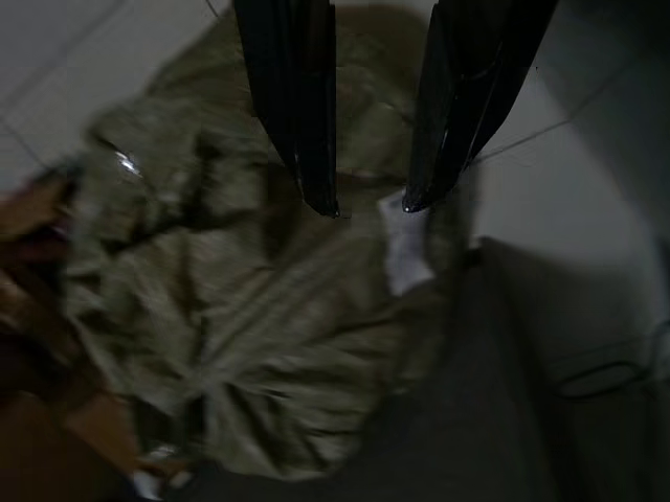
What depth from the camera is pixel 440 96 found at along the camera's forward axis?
75 mm

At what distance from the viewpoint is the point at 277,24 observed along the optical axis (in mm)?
62

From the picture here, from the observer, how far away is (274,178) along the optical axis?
1.339 ft

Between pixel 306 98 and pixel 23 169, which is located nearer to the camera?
pixel 306 98

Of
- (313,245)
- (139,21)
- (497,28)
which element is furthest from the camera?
(139,21)

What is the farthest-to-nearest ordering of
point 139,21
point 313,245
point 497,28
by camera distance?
point 139,21 → point 313,245 → point 497,28

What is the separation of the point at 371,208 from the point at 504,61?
363 millimetres

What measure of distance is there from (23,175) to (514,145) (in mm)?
1040

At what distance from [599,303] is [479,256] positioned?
276 mm

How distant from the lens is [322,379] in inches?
18.52

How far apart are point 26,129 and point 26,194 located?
0.209m

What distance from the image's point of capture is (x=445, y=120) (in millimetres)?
77

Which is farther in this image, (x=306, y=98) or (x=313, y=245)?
(x=313, y=245)

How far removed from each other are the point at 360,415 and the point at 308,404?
2.62 inches

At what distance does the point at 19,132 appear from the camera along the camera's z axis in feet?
2.925

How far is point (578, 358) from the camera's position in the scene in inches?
34.04

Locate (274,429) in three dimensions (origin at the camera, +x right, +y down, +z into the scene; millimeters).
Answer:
(-75, 208, 500)

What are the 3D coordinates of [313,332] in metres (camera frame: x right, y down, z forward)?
(-0.025, 0.080, 0.447)

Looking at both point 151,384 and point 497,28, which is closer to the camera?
point 497,28

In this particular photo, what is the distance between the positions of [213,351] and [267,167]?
202 millimetres

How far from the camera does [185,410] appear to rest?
495mm

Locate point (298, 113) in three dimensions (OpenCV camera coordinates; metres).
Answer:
(-0.007, -0.026, 0.074)

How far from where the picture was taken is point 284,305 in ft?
1.387
